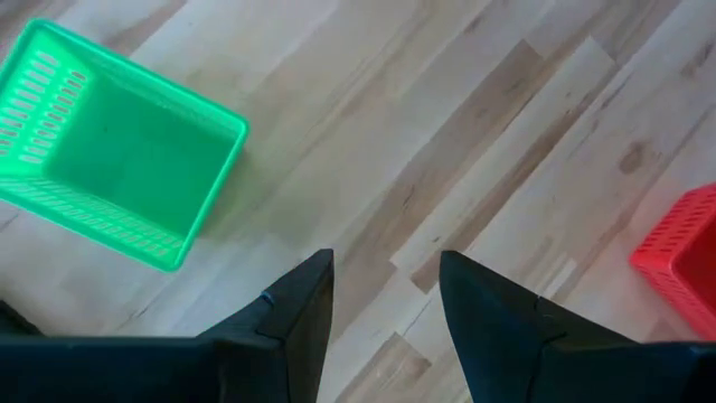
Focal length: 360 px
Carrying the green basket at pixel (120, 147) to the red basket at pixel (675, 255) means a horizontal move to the right in the frame.
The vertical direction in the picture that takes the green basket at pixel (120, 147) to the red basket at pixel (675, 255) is down.
